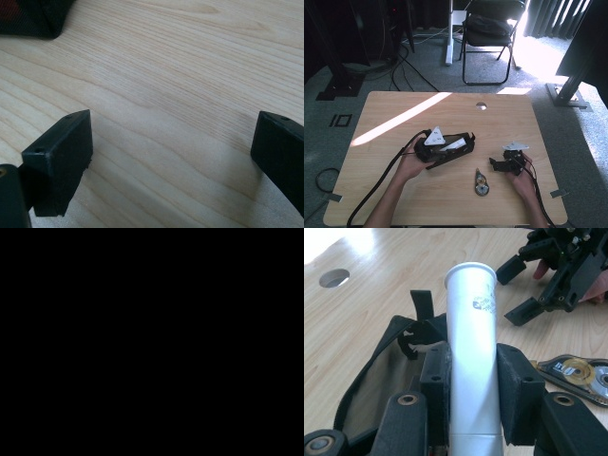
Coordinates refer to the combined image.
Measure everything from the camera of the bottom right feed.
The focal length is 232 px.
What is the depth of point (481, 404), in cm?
8.9
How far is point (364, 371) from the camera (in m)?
0.171
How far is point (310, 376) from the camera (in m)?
0.265
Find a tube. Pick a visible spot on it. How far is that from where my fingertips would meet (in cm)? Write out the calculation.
Where the fingertips would meet: at (470, 371), depth ≈ 11.4 cm
Tube: at (472, 360), depth ≈ 9.4 cm
Forward = object depth - fingertip depth = 9.4 - 11.4 = -2.0 cm
Right of the fingertips ≈ -0.1 cm
Down from the fingertips ≈ -0.6 cm
Straight-line distance = √(forward² + right² + down²) = √((-2.0)² + (-0.1)² + (-0.6)²) = 2.1 cm
